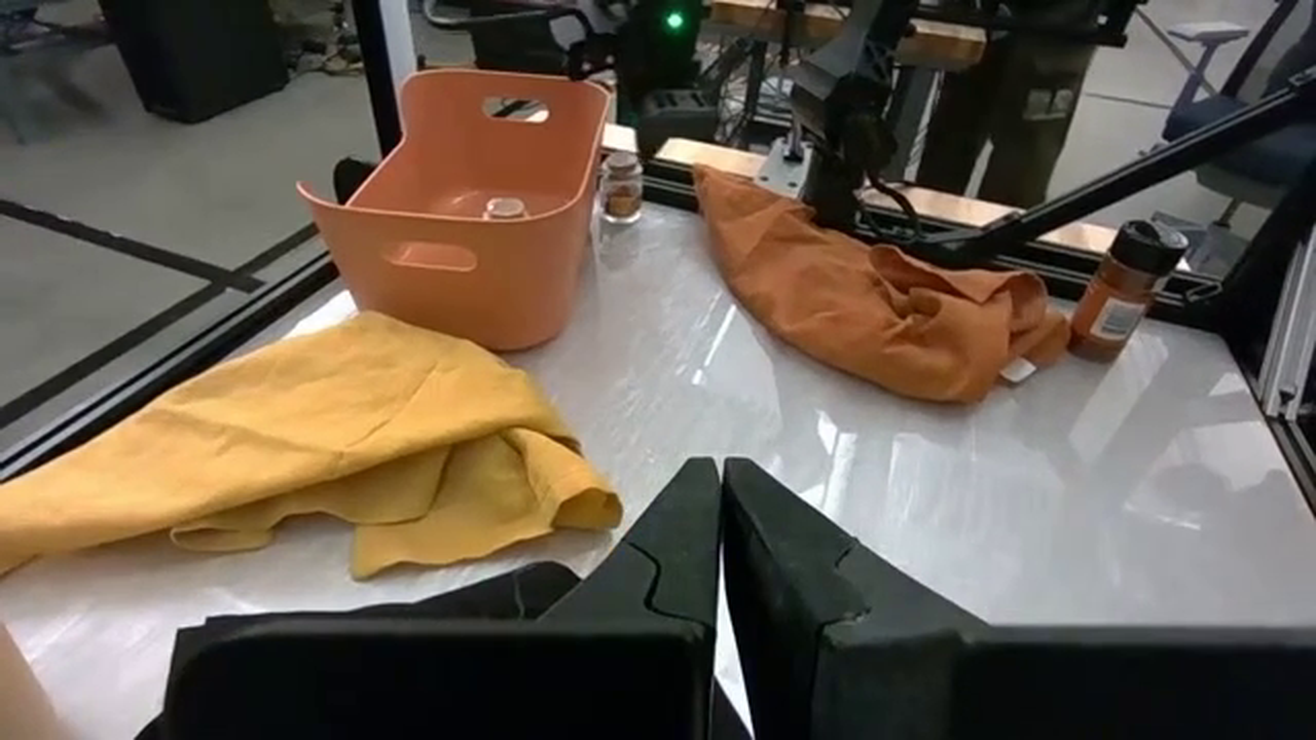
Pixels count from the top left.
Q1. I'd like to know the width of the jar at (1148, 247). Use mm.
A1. 43 mm.

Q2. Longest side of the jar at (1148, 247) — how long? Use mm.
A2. 112 mm.

